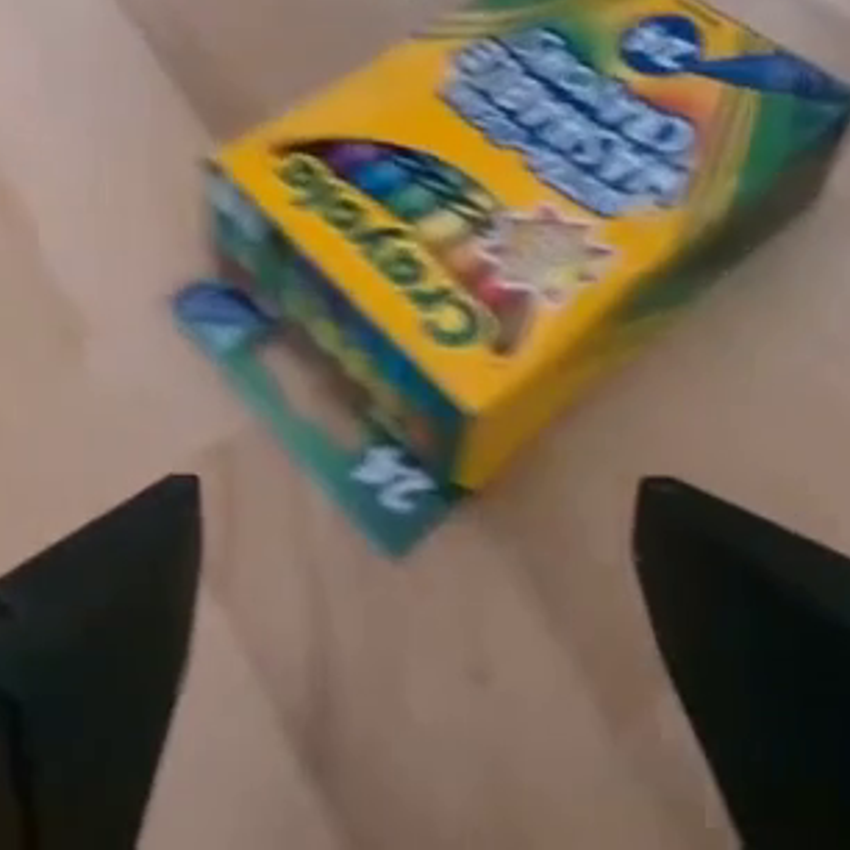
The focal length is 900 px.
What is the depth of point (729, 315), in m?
0.175
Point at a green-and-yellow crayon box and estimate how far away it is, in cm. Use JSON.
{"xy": [501, 198], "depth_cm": 17.1}
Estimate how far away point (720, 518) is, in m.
0.092
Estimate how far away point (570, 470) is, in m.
0.163
